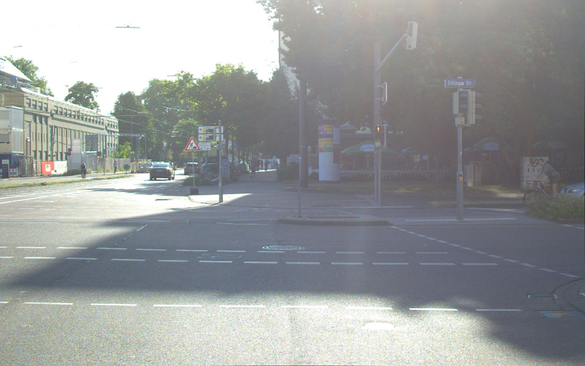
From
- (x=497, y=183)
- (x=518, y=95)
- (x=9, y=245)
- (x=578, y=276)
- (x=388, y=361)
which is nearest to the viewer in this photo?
(x=388, y=361)

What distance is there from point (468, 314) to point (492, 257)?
6694 millimetres

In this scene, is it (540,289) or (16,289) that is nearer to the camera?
(16,289)

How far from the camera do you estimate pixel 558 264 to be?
649 inches

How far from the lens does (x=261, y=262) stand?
16.5 m

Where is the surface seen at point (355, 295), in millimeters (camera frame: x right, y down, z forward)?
(790, 1402, 12724)

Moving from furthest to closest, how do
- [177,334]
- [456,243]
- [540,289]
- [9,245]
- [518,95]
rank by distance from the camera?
[518,95] → [456,243] → [9,245] → [540,289] → [177,334]

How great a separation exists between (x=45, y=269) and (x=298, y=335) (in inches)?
245

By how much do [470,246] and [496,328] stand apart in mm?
9133

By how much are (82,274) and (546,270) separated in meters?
6.81

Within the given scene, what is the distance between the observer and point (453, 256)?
58.0 feet

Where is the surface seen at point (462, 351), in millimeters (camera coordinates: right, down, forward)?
(1503, 1493, 9135)

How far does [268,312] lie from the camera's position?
36.3ft

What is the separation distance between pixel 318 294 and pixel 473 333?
3010mm

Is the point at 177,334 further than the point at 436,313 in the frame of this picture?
No

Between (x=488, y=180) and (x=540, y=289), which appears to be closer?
(x=540, y=289)

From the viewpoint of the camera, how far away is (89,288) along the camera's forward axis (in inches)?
511

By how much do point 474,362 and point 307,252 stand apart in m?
9.82

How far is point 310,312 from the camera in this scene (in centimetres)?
1112

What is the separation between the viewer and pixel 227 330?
32.4 feet

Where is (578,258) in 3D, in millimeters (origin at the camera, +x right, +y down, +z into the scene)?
(4795, 1312, 17389)

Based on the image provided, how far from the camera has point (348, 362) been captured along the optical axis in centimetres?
842

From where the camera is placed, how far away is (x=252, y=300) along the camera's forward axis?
476 inches
